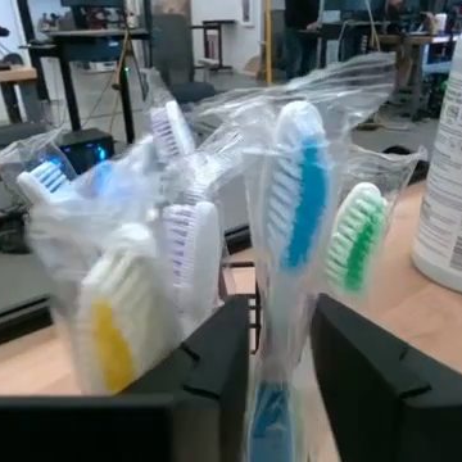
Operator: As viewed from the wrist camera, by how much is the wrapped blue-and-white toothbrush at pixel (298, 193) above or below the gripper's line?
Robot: Up: 0.030 meters
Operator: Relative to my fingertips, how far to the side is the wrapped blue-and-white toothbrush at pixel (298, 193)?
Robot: Right: 0.005 meters
